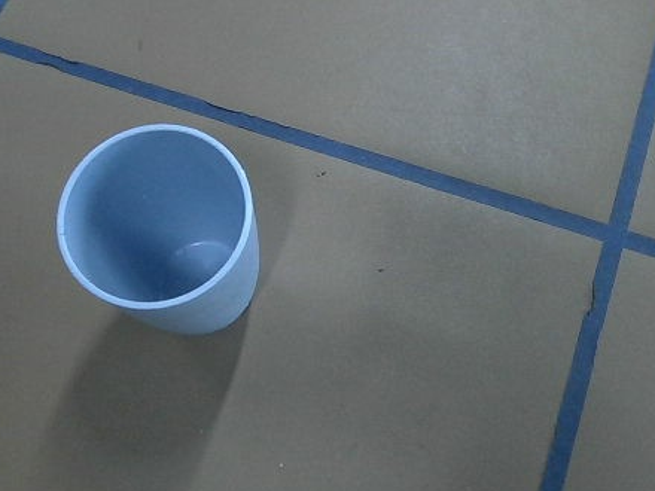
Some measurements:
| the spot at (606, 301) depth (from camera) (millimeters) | 361 |
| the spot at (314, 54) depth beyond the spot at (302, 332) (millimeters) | 57 |
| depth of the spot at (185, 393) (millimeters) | 348 |
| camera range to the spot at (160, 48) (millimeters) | 419 |
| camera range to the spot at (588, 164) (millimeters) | 387 |
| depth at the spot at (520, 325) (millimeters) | 358 |
